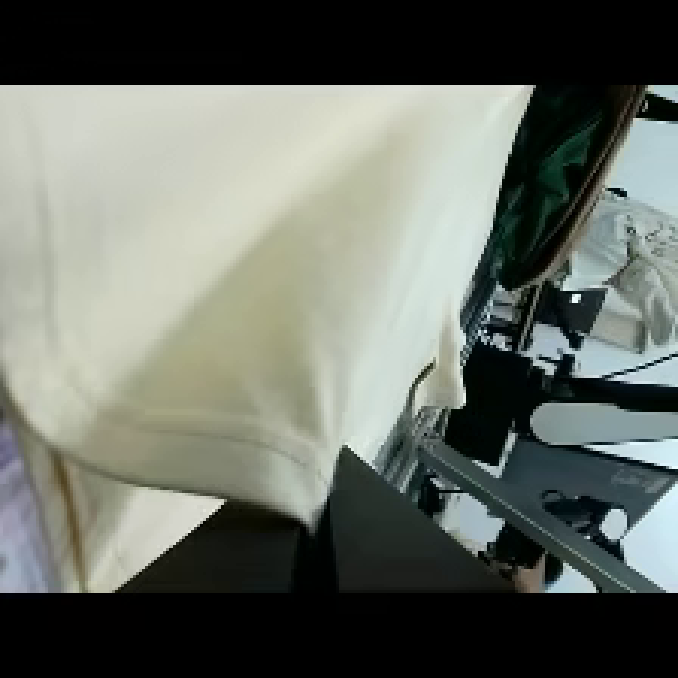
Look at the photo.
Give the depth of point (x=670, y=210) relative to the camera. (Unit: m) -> Approximately 2.037m.
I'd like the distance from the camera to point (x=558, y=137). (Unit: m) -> Approximately 0.771m.
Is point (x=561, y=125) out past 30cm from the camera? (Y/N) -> Y.
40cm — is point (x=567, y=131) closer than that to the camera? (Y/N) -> N.
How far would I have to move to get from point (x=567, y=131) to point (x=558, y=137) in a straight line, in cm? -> Approximately 1.1cm.
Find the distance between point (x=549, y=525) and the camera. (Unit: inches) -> Approximately 25.5in.
